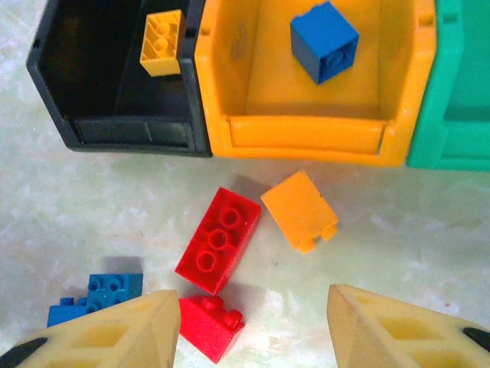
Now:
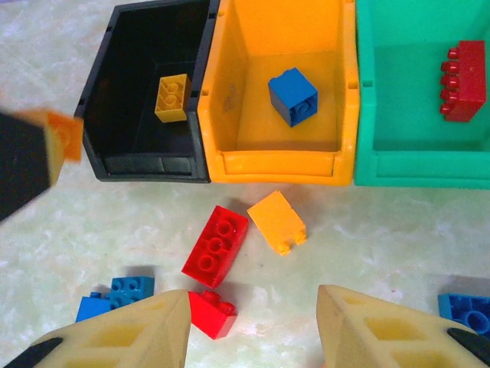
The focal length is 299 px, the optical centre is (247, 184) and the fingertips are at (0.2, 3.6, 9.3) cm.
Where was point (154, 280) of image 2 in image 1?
[143, 276]
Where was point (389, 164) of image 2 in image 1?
[464, 140]
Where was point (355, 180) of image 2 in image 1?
[409, 160]
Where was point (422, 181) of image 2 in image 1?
out of view
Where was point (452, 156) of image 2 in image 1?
out of view
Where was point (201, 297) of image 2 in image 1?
[200, 307]
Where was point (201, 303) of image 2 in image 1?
[199, 315]
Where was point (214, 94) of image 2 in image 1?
[218, 35]
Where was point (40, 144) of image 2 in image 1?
out of view
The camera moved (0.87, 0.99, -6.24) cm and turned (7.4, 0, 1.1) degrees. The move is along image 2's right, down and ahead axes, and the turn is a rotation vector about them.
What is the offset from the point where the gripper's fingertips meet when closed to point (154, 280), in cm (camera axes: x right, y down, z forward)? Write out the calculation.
Same point in image 1: (143, 276)
Lens distortion: small
With the camera's turn undone = (143, 276) rotated by (-7.4, 0, -1.1) degrees = (140, 322)
Parallax in y = 322 − 280 = 42 px
Pixels from centre = 322 − 184 = 138 px
Depth = (focal length × move down − pixels from centre × move ahead) / parallax = (299 × 0.99 − 138 × (-6.24)) / 42 = (296.01 − (-861.12)) / 42 = 1157.13 / 42 = 27.6 cm
Right of the camera = (x − centre x) × depth / focal length = (154 − 247) × 27.6 / 299 = -8.6 cm
Down from the camera = (y − centre y) × depth / focal length = (280 − 184) × 27.6 / 299 = 8.9 cm
Offset = (right, down, depth) − fingertips = (-8.6, 8.9, 27.6) − (0.2, 3.6, 9.3) = (-8.8, 5.3, 18.3) cm
Would closing now pinch that exact spot? no
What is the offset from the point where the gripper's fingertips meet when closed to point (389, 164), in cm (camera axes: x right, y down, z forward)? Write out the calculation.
Same point in image 1: (464, 140)
Lens distortion: small
With the camera's turn undone = (464, 140) rotated by (-7.4, 0, -1.1) degrees = (461, 175)
Parallax in x = 461 − 389 = 72 px
Pixels from centre = 461 − 247 = 214 px
Depth = (focal length × move right − pixels from centre × move ahead) / parallax = (299 × 0.87 − 214 × (-6.24)) / 72 = (260.13 − (-1335.36)) / 72 = 1595.49 / 72 = 22.2 cm
Right of the camera = (x − centre x) × depth / focal length = (389 − 247) × 22.2 / 299 = 10.5 cm
Down from the camera = (y − centre y) × depth / focal length = (164 − 184) × 22.2 / 299 = -1.5 cm
Offset = (right, down, depth) − fingertips = (10.5, -1.5, 22.2) − (0.2, 3.6, 9.3) = (10.3, -5.1, 12.9) cm
Would closing now pinch that exact spot? no
